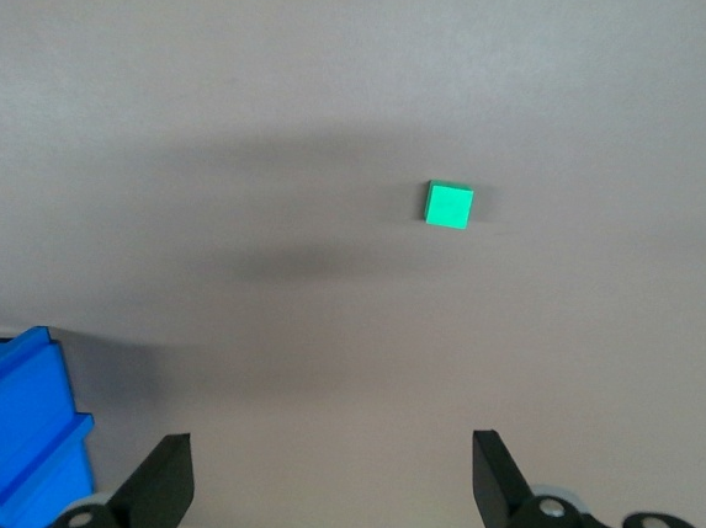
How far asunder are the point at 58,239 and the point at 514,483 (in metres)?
0.527

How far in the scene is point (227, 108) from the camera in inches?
17.34

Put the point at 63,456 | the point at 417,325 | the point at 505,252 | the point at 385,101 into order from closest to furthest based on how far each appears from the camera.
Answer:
the point at 385,101 < the point at 505,252 < the point at 417,325 < the point at 63,456

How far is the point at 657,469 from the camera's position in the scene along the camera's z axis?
0.529 meters

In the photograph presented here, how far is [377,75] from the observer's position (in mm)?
418

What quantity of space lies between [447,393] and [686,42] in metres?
0.393

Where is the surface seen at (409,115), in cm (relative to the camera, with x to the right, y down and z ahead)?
(5.1, -13.4, 42.6)

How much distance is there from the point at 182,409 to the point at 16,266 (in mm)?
239

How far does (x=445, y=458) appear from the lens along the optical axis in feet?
1.810

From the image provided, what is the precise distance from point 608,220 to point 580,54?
15.1 centimetres

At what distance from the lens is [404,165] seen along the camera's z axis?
44.2cm

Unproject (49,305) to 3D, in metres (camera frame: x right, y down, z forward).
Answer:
(-0.336, 0.046, 0.533)

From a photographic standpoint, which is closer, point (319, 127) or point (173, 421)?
point (319, 127)

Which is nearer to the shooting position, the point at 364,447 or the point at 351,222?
the point at 351,222

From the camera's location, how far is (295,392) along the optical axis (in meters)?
0.540

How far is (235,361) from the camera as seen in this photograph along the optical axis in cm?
53.4

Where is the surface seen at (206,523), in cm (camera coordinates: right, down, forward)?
(-19.3, 34.2, 62.5)

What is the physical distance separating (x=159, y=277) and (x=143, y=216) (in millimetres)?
67

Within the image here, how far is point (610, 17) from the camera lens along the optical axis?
0.384 m

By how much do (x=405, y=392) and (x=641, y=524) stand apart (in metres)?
0.440

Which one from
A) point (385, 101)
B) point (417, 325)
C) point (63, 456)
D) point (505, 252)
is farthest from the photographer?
point (63, 456)

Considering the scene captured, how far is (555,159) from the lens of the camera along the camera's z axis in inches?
16.78

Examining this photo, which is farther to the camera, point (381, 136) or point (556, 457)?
point (556, 457)
